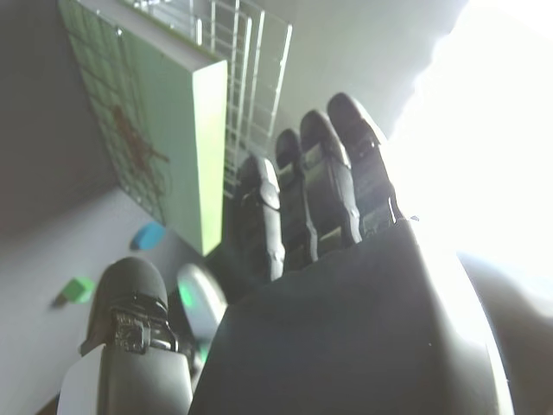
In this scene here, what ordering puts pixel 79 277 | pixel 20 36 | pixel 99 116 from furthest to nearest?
pixel 79 277, pixel 99 116, pixel 20 36

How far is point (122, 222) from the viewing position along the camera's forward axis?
43.7cm

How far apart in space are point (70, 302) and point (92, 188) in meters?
0.220

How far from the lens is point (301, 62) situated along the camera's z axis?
40.4 cm

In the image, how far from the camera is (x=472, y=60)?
33.7 centimetres

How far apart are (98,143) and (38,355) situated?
0.395m

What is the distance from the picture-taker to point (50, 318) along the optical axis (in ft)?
1.392

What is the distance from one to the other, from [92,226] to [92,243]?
35mm

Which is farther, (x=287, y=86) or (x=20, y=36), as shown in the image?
(x=287, y=86)

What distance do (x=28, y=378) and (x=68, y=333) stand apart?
9.3 centimetres

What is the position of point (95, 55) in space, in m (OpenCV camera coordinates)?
(-0.159, -0.129, 0.223)

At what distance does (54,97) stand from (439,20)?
411 millimetres

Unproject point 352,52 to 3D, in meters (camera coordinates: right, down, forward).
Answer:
(0.080, -0.215, 0.370)

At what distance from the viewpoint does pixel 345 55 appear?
0.376 m

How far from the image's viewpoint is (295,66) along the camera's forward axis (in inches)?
16.19

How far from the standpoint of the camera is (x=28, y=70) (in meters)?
0.220

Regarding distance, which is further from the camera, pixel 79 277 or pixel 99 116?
pixel 79 277

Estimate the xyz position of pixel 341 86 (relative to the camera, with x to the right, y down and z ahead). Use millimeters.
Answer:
(71, -185, 402)

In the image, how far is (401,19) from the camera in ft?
1.083

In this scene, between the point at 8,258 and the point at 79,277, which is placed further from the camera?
the point at 79,277

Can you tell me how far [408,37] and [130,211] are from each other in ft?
1.505

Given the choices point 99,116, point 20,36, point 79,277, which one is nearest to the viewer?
point 20,36

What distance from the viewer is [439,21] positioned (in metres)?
0.321
